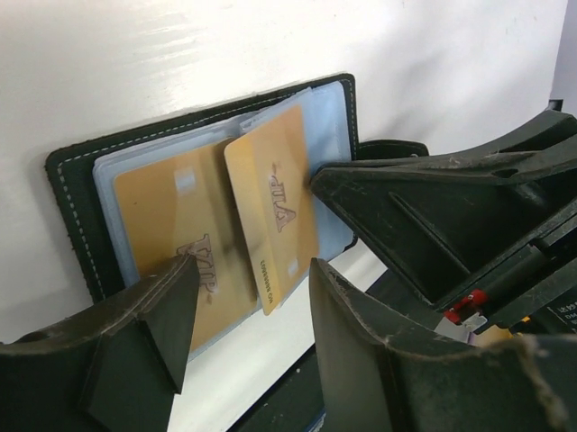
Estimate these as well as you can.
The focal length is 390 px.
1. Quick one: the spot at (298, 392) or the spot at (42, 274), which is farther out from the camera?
spot at (298, 392)
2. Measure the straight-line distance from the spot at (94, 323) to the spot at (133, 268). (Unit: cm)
5.9
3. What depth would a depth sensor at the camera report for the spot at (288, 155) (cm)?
18.0
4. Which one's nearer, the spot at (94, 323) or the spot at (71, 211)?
spot at (94, 323)
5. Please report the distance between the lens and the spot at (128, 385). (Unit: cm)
7.5
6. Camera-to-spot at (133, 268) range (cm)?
13.6
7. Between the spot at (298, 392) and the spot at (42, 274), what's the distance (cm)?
19.0
